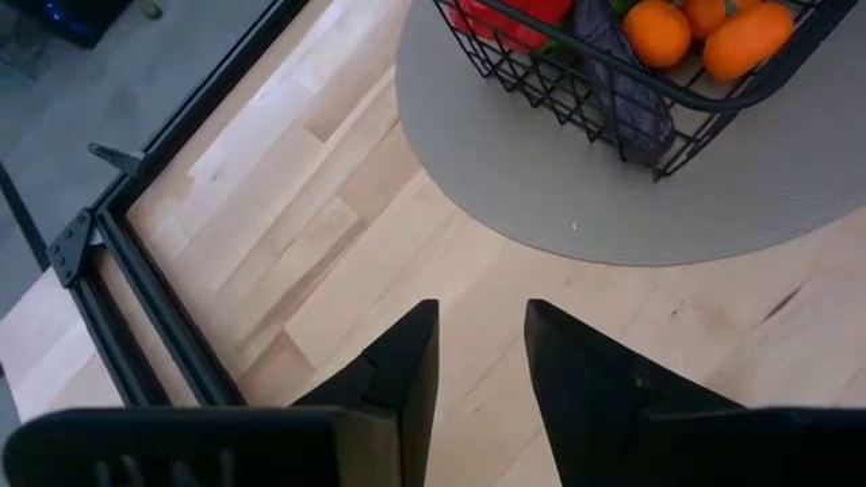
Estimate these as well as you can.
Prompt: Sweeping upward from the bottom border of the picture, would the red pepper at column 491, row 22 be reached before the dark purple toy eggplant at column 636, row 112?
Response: No

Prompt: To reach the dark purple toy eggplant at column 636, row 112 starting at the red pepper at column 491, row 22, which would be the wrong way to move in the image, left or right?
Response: Left

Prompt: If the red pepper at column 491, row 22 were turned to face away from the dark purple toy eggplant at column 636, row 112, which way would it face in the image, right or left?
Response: Left

